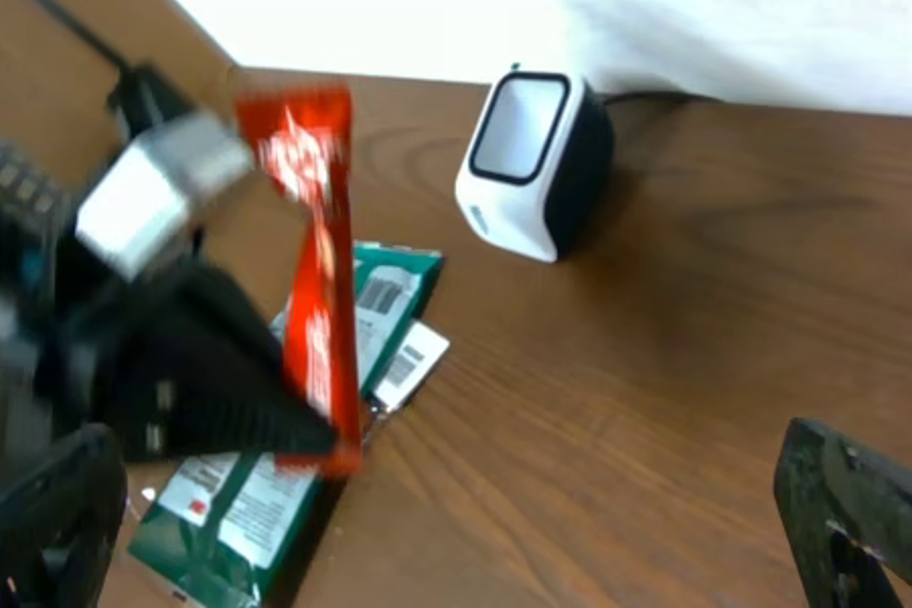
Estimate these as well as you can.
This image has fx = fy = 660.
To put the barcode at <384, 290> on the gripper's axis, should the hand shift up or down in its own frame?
To aim directly at the barcode at <384, 290>, the end effector must shift, in its own frame, down.
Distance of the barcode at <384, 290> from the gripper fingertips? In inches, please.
The fingertips are 17.6 in from the barcode at <384, 290>.
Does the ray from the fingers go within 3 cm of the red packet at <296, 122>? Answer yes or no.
No.
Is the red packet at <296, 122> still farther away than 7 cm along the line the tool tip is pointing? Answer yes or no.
Yes.
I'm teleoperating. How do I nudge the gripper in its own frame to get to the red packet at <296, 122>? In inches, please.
Measured from the fingertips in the gripper's frame, the red packet at <296, 122> lies 1.6 in left, 0.9 in up and 4.5 in forward.
